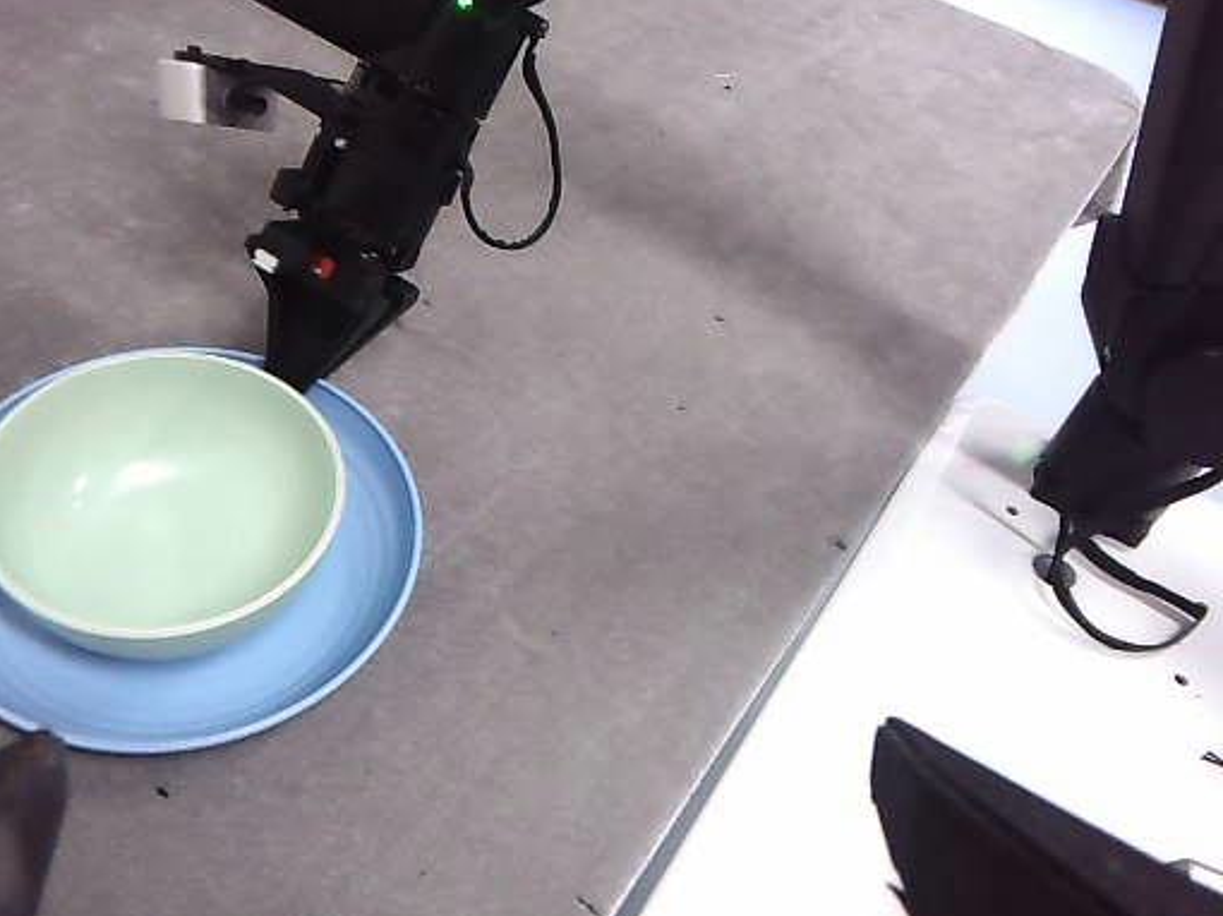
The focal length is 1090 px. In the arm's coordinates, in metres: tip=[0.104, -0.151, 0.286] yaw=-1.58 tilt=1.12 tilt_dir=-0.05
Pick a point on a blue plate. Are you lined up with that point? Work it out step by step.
Blue plate: at (341, 627)
Spot straight below the gripper: below the image
Error right in the image ≈ -0.035 m
Error up in the image ≈ 0.202 m
Image right, in the arm's axes = (cos(yaw), sin(yaw)) = (cos(-1.58), sin(-1.58)) = (-0.009, -1.000)
Image up, in the arm's axes = (-sin(yaw), cos(yaw)) = (1.000, -0.009)
Move = error right × image right + error up × image up = -0.035 × (-0.009, -1.000) + 0.202 × (1.000, -0.009) = (0.202, 0.033) m
Target = tip + move = (0.104, -0.151) + (0.202, 0.033) = (0.306, -0.118) m
Length of the move = √(0.202² + 0.033²) = 0.205 m
Lined up (within 0.02 m)? 0.205 ≥ 0.02, so no
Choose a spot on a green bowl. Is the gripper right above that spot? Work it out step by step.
Green bowl: at (157, 499)
Spot straight below the gripper: below the image
Error right in the image ≈ -0.121 m
Error up in the image ≈ 0.266 m
Image right, in the arm's axes = (cos(yaw), sin(yaw)) = (cos(-1.58), sin(-1.58)) = (-0.009, -1.000)
Image up, in the arm's axes = (-sin(yaw), cos(yaw)) = (1.000, -0.009)
Move = error right × image right + error up × image up = -0.121 × (-0.009, -1.000) + 0.266 × (1.000, -0.009) = (0.267, 0.119) m
Target = tip + move = (0.104, -0.151) + (0.267, 0.119) = (0.371, -0.032) m
Length of the move = √(0.267² + 0.119²) = 0.292 m
Lined up (within 0.02 m)? 0.292 ≥ 0.02, so no
